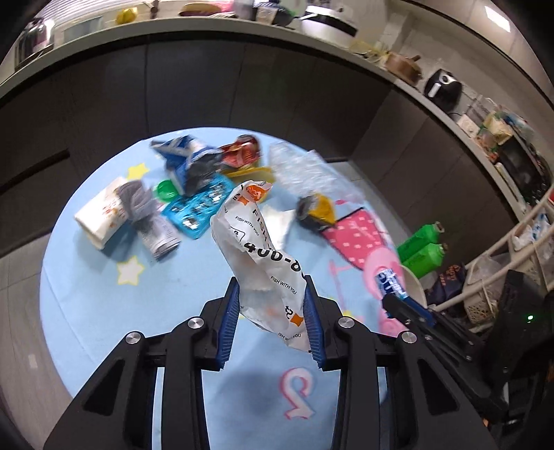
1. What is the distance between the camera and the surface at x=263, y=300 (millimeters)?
110 mm.
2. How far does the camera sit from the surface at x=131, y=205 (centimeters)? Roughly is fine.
18 cm.
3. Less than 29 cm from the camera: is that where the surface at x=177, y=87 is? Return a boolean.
False
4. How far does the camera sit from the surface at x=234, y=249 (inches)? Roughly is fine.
4 in.
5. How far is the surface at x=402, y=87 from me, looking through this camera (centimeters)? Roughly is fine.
91 cm.
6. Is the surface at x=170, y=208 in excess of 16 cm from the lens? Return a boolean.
True
